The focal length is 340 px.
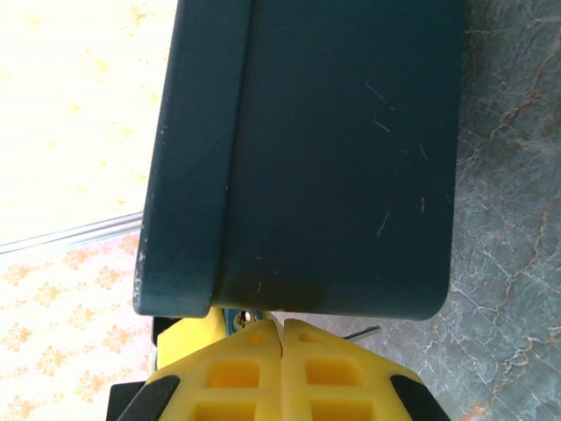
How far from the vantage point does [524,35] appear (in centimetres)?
9.6

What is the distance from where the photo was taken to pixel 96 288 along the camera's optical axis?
29.99 inches

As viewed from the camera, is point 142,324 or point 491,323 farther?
point 142,324

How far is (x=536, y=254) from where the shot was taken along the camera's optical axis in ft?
0.36

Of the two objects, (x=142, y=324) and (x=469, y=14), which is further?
(x=142, y=324)

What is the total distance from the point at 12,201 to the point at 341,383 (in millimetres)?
799

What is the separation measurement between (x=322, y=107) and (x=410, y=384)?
0.06m

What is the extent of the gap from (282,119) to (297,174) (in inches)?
0.52

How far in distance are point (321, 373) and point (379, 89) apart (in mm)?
68

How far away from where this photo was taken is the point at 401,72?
0.09m

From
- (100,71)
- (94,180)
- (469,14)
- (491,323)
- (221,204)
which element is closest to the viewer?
(221,204)

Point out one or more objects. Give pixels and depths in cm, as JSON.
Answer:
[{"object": "key", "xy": [365, 331], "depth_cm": 22.9}, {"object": "lock", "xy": [238, 318], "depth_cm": 12.2}]

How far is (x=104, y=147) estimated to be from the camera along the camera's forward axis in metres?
0.64

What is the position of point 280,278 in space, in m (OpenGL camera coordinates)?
(-0.001, -0.016, -0.077)

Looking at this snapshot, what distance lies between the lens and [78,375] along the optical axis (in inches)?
26.49

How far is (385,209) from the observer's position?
83 mm

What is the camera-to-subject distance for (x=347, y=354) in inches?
2.82

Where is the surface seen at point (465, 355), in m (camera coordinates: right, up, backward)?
(0.080, -0.065, -0.150)
